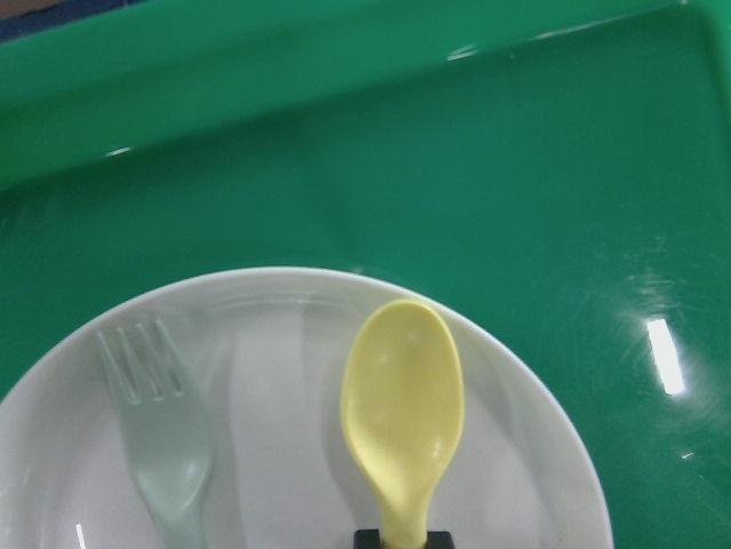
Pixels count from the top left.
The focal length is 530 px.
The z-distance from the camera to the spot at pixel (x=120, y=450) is 15 centimeters.
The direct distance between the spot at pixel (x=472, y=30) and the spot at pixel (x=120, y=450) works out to 16 centimeters.
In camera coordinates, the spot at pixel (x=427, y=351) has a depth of 15 centimeters.
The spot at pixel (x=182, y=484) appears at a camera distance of 16 centimeters.
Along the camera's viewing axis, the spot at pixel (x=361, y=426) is 15 centimeters out.
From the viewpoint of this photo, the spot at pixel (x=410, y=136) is 16 centimeters away.
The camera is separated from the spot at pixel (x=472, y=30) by 15 centimeters.
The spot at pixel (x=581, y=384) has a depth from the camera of 17 centimeters.
